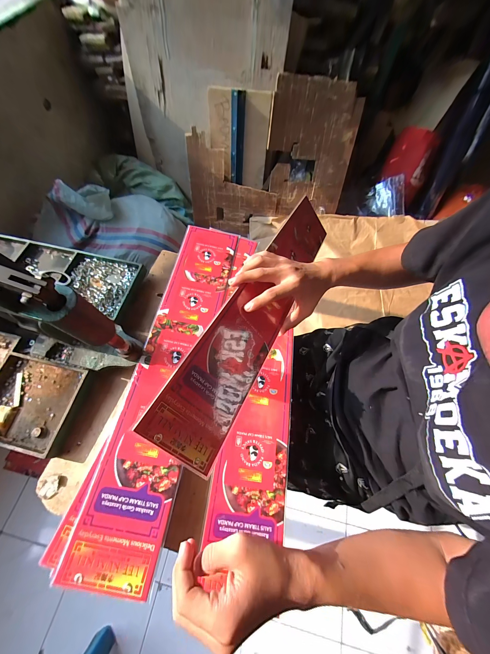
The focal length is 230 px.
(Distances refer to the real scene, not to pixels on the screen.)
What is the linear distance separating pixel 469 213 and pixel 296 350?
0.35m

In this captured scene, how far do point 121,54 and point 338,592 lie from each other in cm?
192.7

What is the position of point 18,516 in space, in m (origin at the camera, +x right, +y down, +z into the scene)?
(-0.920, 0.767, 0.928)

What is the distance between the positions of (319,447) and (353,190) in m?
1.74

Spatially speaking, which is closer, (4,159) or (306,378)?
(306,378)

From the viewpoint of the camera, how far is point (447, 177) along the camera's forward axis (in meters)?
1.52

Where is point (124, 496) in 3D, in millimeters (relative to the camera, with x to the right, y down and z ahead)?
(-158, 223, 301)

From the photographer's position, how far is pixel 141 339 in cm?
43.3

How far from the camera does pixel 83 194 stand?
1.06 meters

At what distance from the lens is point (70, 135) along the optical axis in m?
1.18

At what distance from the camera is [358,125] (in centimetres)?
115.9

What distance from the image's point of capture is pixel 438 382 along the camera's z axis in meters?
0.28

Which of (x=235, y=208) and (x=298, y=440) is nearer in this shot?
(x=298, y=440)

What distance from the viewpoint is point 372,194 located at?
4.737ft

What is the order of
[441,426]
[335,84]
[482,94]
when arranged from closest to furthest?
[441,426]
[335,84]
[482,94]

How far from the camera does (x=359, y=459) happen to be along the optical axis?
395mm

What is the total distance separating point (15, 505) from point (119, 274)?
3.867 feet

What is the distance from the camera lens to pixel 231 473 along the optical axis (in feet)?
1.12

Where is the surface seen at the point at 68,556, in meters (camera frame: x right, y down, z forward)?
(-0.209, 0.272, 0.270)

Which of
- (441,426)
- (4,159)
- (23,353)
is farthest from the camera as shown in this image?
(4,159)

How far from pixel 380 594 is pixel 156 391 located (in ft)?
1.20

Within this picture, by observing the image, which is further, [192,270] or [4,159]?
[4,159]

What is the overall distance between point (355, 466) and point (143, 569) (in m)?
0.34
